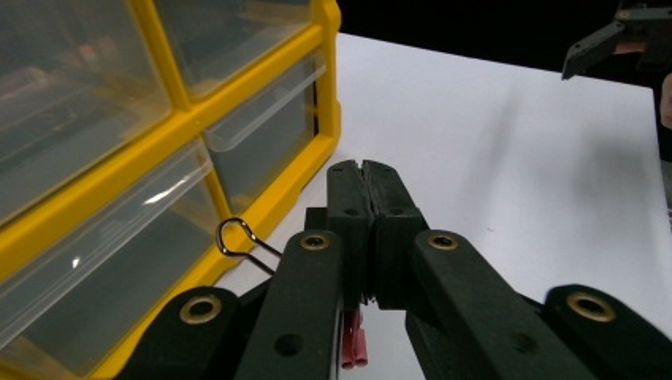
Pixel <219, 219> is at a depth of 224 mm.
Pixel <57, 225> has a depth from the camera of 128 mm.
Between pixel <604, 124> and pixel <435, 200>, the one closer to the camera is pixel <435, 200>.
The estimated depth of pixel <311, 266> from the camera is 68 mm.
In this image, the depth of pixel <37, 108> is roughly 116 mm.
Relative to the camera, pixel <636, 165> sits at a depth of 311 mm.
